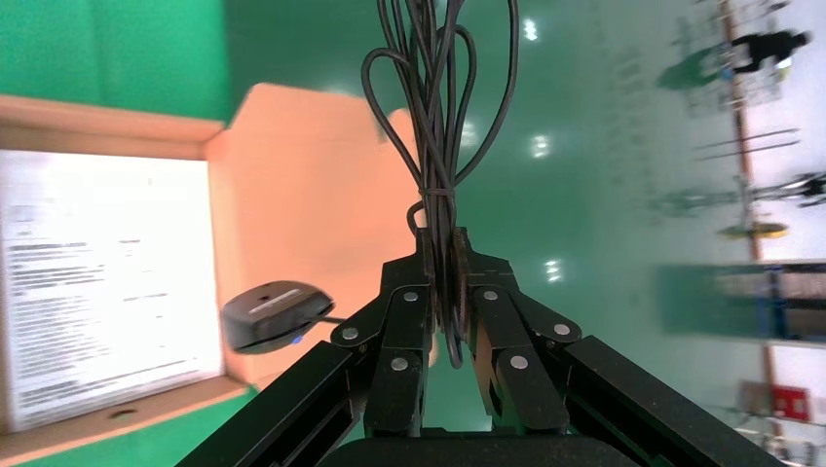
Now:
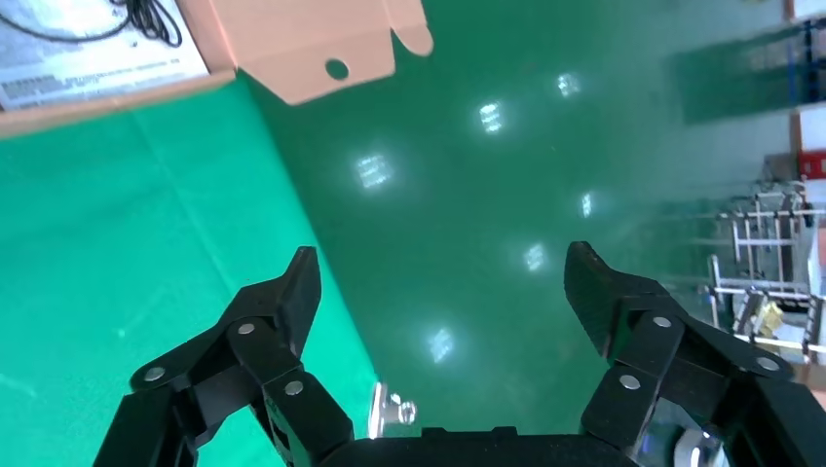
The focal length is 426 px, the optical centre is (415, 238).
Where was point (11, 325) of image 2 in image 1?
out of view
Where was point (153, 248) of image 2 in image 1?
out of view
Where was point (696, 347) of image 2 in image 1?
on the gripper
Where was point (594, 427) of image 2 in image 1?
on the gripper
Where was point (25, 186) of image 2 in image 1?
out of view
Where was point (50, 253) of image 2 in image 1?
out of view
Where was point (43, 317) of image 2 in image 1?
out of view
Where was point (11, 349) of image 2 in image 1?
out of view
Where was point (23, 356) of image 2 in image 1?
out of view
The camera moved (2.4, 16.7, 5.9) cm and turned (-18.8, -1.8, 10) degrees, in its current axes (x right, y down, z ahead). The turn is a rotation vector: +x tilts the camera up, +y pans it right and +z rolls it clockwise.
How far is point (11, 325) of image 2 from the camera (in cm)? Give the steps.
Same point in image 1: out of view, so can't triangulate
Depth ≈ 30.3 cm
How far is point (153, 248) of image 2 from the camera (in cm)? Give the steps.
Same point in image 1: out of view, so can't triangulate
Depth ≈ 36.4 cm
